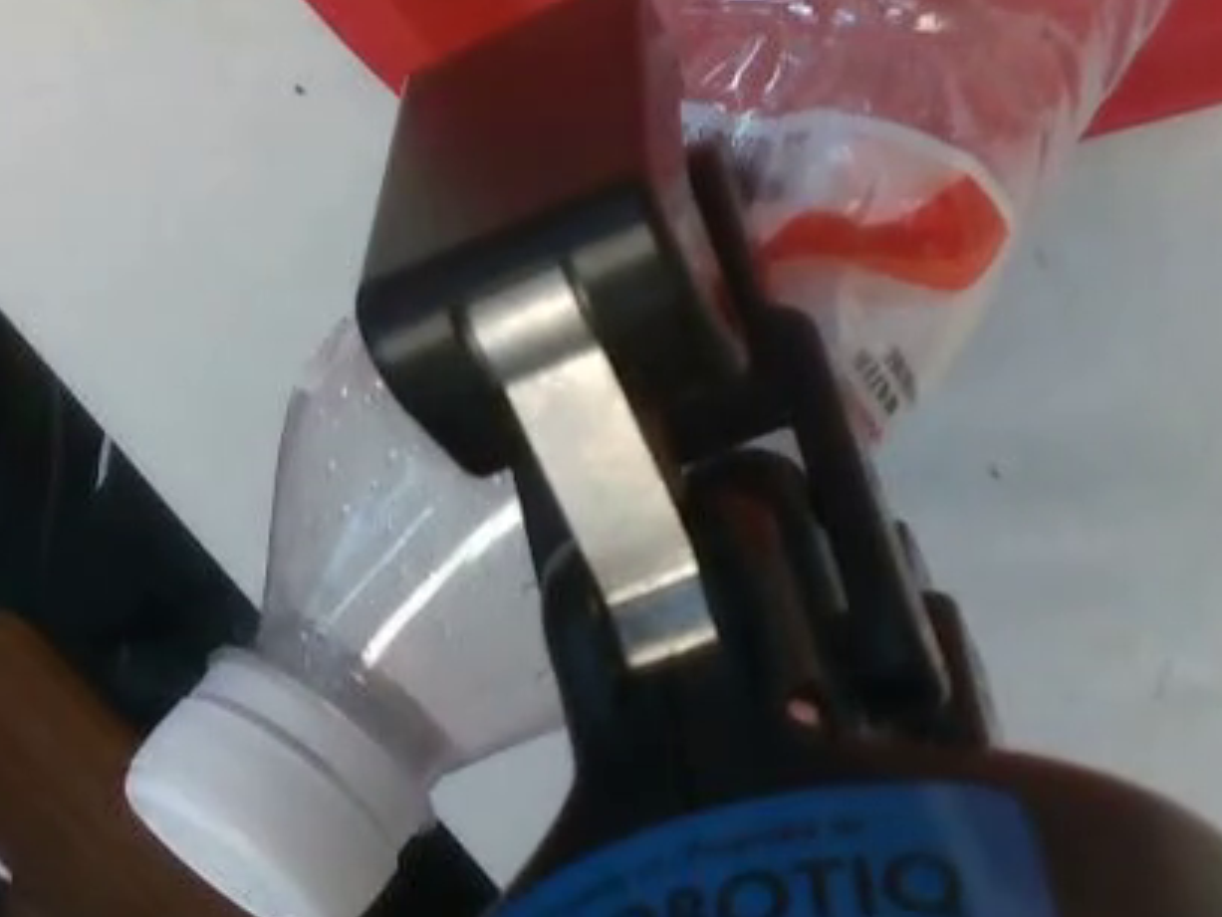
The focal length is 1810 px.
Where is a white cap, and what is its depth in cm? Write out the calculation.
Position in the image: (261, 781)
Opposite edges: (170, 715), (387, 883)
Span in pixels = √((387 − 170)² + (883 − 715)²) = 274 px
True span ≈ 4.3 cm
Distance from the camera = focal length × true span / span in pixels = 1810 × 4.3 / 274 = 28.4 cm
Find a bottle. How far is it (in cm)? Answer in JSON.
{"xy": [392, 667], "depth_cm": 26.5}
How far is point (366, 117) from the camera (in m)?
0.47
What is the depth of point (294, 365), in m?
0.55
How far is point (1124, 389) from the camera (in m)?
0.44
